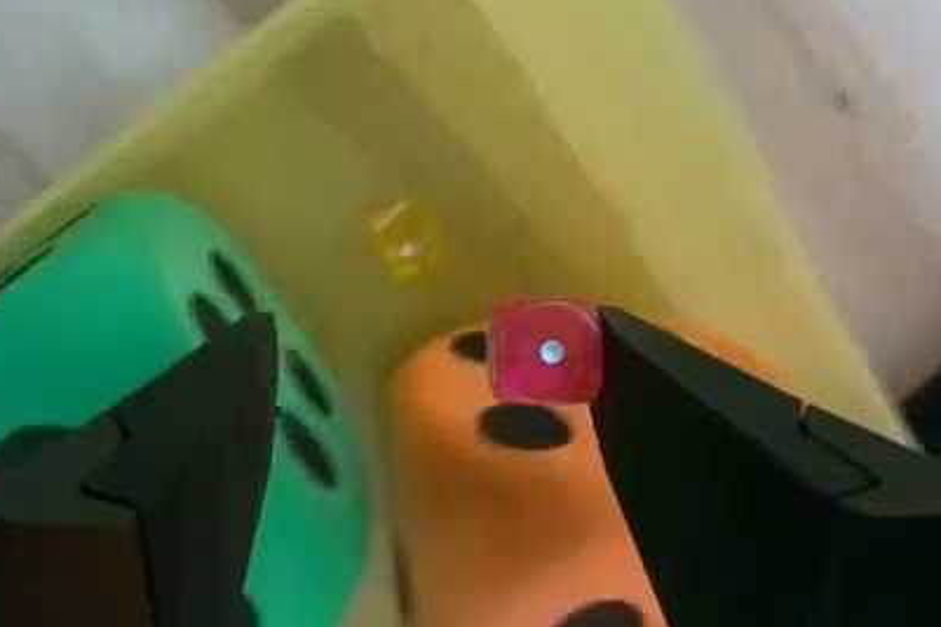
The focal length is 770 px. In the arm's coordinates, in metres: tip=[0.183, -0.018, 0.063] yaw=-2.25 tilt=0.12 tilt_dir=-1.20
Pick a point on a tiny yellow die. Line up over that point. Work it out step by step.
Tiny yellow die: at (400, 240)
Spot straight below the gripper: (403, 218)
Offset right in the picture: about -0.001 m
Offset up in the picture: about -0.006 m
Picture right, in the arm's axes = (cos(yaw), sin(yaw)) = (cos(-2.25), sin(-2.25)) = (-0.628, -0.778)
Picture up, in the arm's axes = (-sin(yaw), cos(yaw)) = (0.778, -0.628)
Move = offset right * picture right + offset up * picture up = -0.001 * (-0.628, -0.778) + (-0.006) * (0.778, -0.628) = (-0.004, 0.005) m
New position = tip + move = (0.183, -0.018) + (-0.004, 0.005) = (0.179, -0.013) m
Length of the move = sqrt((-0.004)^2 + 0.005^2) = 0.006 m
Lined up already (within 0.02 m)? 0.006 < 0.02, so yes
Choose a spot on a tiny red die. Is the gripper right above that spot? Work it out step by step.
Tiny red die: at (543, 351)
Spot straight below the gripper: (403, 218)
Offset right in the picture: about 0.011 m
Offset up in the picture: about 0.004 m
Picture right, in the arm's axes = (cos(yaw), sin(yaw)) = (cos(-2.25), sin(-2.25)) = (-0.628, -0.778)
Picture up, in the arm's axes = (-sin(yaw), cos(yaw)) = (0.778, -0.628)
Move = offset right * picture right + offset up * picture up = 0.011 * (-0.628, -0.778) + 0.004 * (0.778, -0.628) = (-0.004, -0.011) m
New position = tip + move = (0.183, -0.018) + (-0.004, -0.011) = (0.179, -0.029) m
Length of the move = sqrt((-0.004)^2 + (-0.011)^2) = 0.012 m
Lined up (within 0.02 m)? 0.012 < 0.02, so yes
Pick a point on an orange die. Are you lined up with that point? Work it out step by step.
Orange die: at (510, 508)
Spot straight below the gripper: (403, 218)
Offset right in the picture: about 0.012 m
Offset up in the picture: about -0.033 m
Picture right, in the arm's axes = (cos(yaw), sin(yaw)) = (cos(-2.25), sin(-2.25)) = (-0.628, -0.778)
Picture up, in the arm's axes = (-sin(yaw), cos(yaw)) = (0.778, -0.628)
Move = offset right * picture right + offset up * picture up = 0.012 * (-0.628, -0.778) + (-0.033) * (0.778, -0.628) = (-0.033, 0.011) m
New position = tip + move = (0.183, -0.018) + (-0.033, 0.011) = (0.150, -0.007) m
Length of the move = sqrt((-0.033)^2 + 0.011^2) = 0.035 m
Lined up (within 0.02 m)? 0.035 >= 0.02, so no
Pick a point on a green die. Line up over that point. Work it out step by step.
Green die: at (31, 369)
Spot straight below the gripper: (403, 218)
Offset right in the picture: about -0.060 m
Offset up in the picture: about -0.002 m
Picture right, in the arm's axes = (cos(yaw), sin(yaw)) = (cos(-2.25), sin(-2.25)) = (-0.628, -0.778)
Picture up, in the arm's axes = (-sin(yaw), cos(yaw)) = (0.778, -0.628)
Move = offset right * picture right + offset up * picture up = -0.060 * (-0.628, -0.778) + (-0.002) * (0.778, -0.628) = (0.036, 0.048) m
New position = tip + move = (0.183, -0.018) + (0.036, 0.048) = (0.219, 0.030) m
Length of the move = sqrt(0.036^2 + 0.048^2) = 0.060 m
Lined up already (within 0.02 m)? 0.060 >= 0.02, so no
